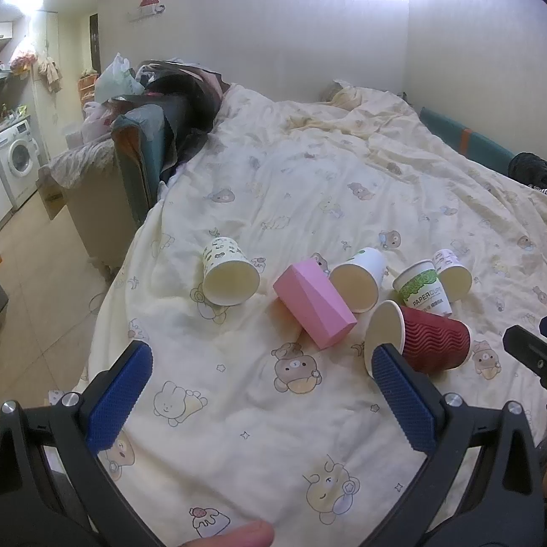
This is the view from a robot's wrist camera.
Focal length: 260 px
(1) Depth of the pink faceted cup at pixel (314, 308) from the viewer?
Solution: 27.8cm
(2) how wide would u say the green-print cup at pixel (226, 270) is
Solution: 6.4cm
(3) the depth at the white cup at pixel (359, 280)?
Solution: 30.2cm
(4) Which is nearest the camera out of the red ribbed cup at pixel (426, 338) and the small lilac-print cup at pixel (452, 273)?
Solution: The red ribbed cup
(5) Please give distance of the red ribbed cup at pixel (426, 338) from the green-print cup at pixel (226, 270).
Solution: 23.4cm
